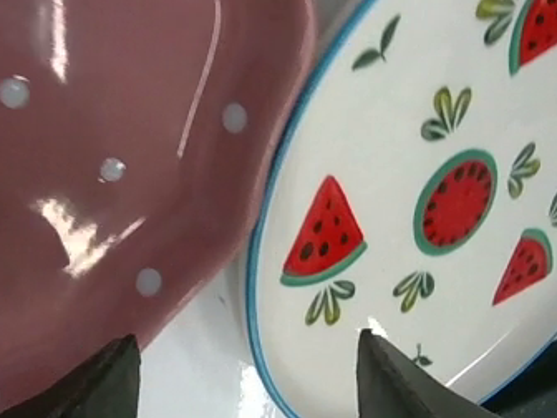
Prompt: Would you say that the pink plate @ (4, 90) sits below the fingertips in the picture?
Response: No.

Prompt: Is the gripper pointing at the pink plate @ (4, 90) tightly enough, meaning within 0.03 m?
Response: No.

